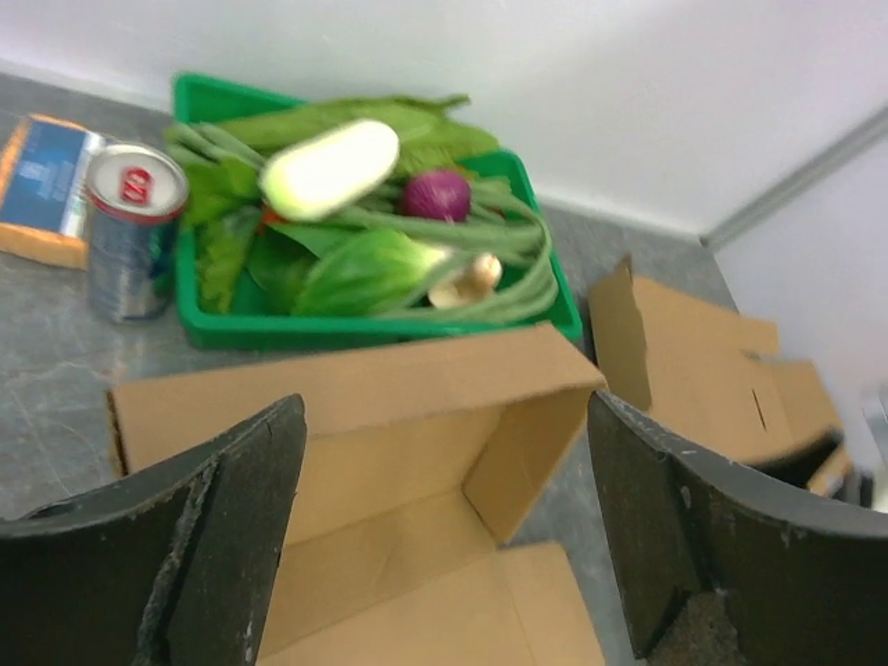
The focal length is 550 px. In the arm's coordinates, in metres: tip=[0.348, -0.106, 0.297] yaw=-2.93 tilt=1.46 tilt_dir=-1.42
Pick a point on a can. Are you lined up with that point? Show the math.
Can: at (136, 188)
Going straight down, the gripper lands at: (249, 571)
Error right in the image ≈ -0.122 m
Error up in the image ≈ 0.172 m
Image right, in the arm's axes = (cos(yaw), sin(yaw)) = (cos(-2.93), sin(-2.93)) = (-0.978, -0.210)
Image up, in the arm's axes = (-sin(yaw), cos(yaw)) = (0.210, -0.978)
Move = error right · image right + error up · image up = -0.122 · (-0.978, -0.210) + 0.172 · (0.210, -0.978) = (0.155, -0.143) m
Target = tip + move = (0.348, -0.106) + (0.155, -0.143) = (0.503, -0.249) m
Distance to move = √(0.155² + (-0.143)²) = 0.211 m
Lined up (within 0.02 m)? 0.211 ≥ 0.02, so no
